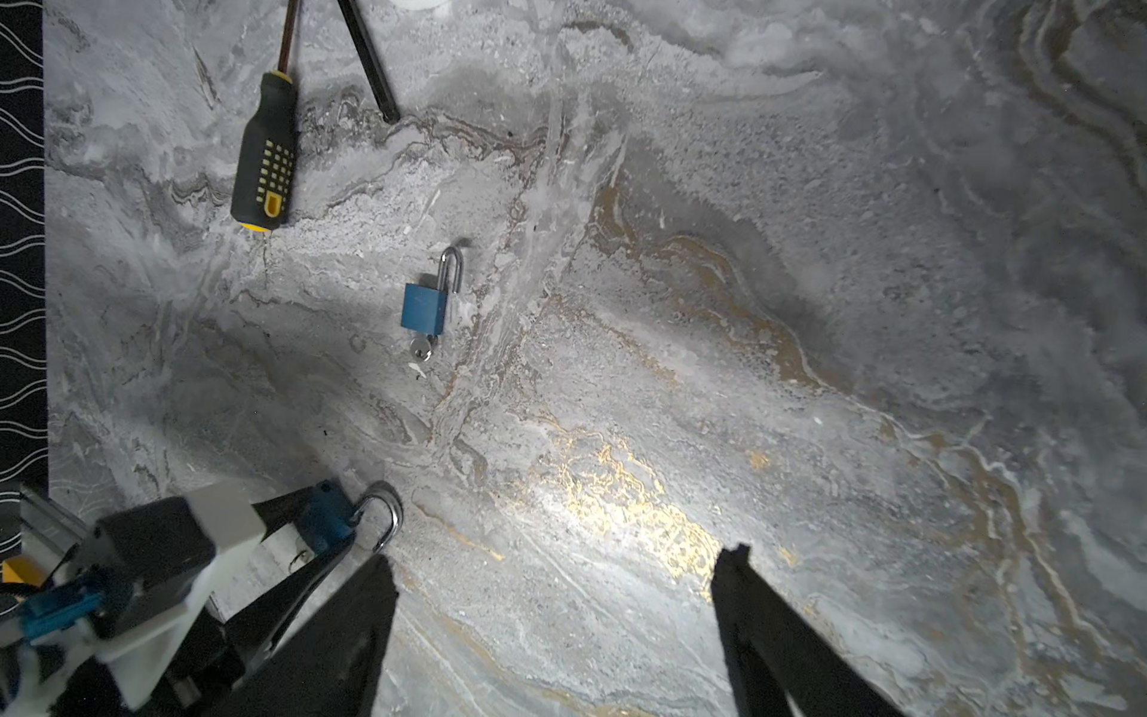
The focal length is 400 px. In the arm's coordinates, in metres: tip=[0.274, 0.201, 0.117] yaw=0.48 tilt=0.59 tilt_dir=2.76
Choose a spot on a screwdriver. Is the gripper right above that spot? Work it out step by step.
Screwdriver: pixel (260, 198)
Going straight down, the gripper lands at: (639, 454)
Error right in the image ≈ -0.236 m
Error up in the image ≈ 0.138 m
Image right, in the arm's axes = (cos(yaw), sin(yaw)) = (cos(0.48), sin(0.48)) = (0.887, 0.462)
Image up, in the arm's axes = (-sin(yaw), cos(yaw)) = (-0.462, 0.887)
Move = error right × image right + error up × image up = -0.236 × (0.887, 0.462) + 0.138 × (-0.462, 0.887) = (-0.273, 0.013) m
New position = tip + move = (0.274, 0.201) + (-0.273, 0.013) = (0.001, 0.214) m
Distance to move = √((-0.273)² + 0.013²) = 0.273 m
Lined up (within 0.02 m)? 0.273 ≥ 0.02, so no
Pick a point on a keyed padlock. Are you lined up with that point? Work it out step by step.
Keyed padlock: pixel (424, 302)
Going straight down, the gripper lands at: (639, 454)
Error right in the image ≈ -0.119 m
Error up in the image ≈ 0.072 m
Image right, in the arm's axes = (cos(yaw), sin(yaw)) = (cos(0.48), sin(0.48)) = (0.887, 0.462)
Image up, in the arm's axes = (-sin(yaw), cos(yaw)) = (-0.462, 0.887)
Move = error right × image right + error up × image up = -0.119 × (0.887, 0.462) + 0.072 × (-0.462, 0.887) = (-0.139, 0.009) m
New position = tip + move = (0.274, 0.201) + (-0.139, 0.009) = (0.135, 0.210) m
Distance to move = √((-0.139)² + 0.009²) = 0.139 m
Lined up (within 0.02 m)? 0.139 ≥ 0.02, so no
